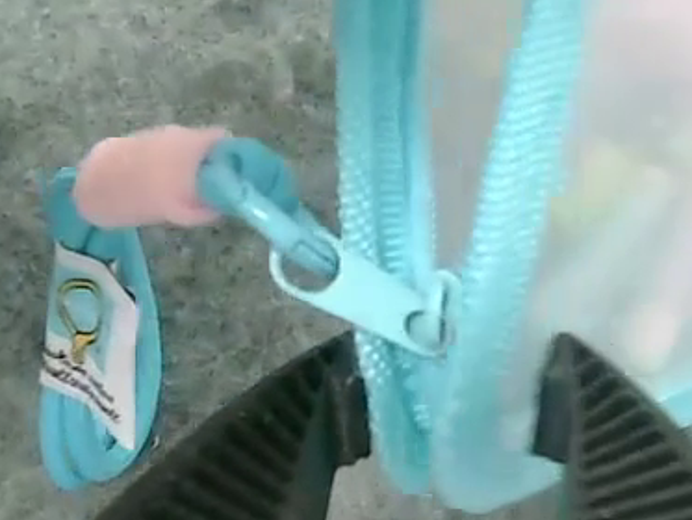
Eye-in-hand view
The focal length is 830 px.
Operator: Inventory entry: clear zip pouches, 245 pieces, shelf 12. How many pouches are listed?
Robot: The entry lists 245 pieces.
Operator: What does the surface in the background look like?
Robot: Grey and speckled
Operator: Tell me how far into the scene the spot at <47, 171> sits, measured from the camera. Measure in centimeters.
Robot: 20.8
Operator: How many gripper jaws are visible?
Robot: Two
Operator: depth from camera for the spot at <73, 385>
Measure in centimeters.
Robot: 20.3
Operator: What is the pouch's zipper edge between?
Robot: The two black gripper jaws
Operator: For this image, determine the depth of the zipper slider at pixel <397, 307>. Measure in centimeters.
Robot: 11.7
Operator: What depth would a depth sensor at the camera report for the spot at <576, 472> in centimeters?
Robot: 9.8
